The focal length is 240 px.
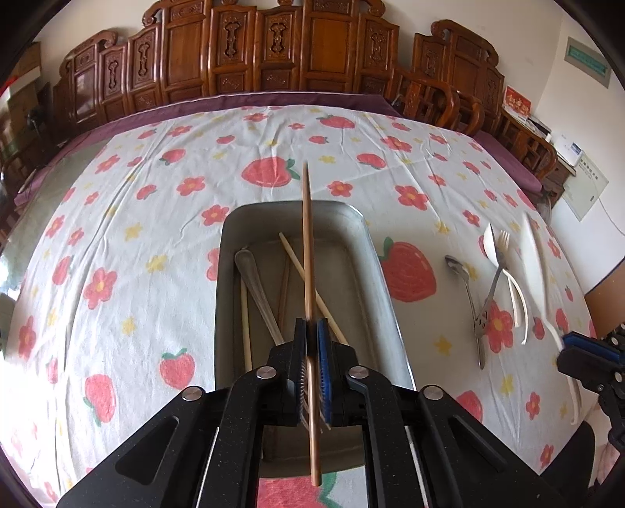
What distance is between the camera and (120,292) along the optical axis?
0.647ft

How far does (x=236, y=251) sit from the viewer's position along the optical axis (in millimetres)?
222

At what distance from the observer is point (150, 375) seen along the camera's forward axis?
0.159 m

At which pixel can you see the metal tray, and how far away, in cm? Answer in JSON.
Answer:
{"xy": [229, 250], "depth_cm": 19.9}

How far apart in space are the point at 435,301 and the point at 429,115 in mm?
812

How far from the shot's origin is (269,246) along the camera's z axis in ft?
0.798

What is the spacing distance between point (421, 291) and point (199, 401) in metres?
0.229

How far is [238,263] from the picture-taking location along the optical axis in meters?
0.223

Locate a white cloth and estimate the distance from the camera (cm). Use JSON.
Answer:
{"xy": [117, 235], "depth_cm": 23.8}

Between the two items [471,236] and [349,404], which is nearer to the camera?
[349,404]

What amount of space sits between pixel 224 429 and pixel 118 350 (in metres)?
0.200

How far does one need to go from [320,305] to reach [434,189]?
0.934 ft

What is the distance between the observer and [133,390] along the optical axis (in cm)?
14.7

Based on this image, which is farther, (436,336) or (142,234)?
(142,234)

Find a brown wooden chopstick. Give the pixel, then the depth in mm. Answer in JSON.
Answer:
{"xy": [309, 250], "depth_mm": 137}

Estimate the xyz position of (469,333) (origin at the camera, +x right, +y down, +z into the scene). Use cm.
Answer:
(16.7, 7.1, 20.9)

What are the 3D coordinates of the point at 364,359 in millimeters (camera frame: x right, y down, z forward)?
(44, 79, 190)

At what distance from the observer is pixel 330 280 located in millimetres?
231

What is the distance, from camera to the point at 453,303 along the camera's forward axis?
0.750 feet

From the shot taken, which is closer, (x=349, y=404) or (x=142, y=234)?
(x=349, y=404)
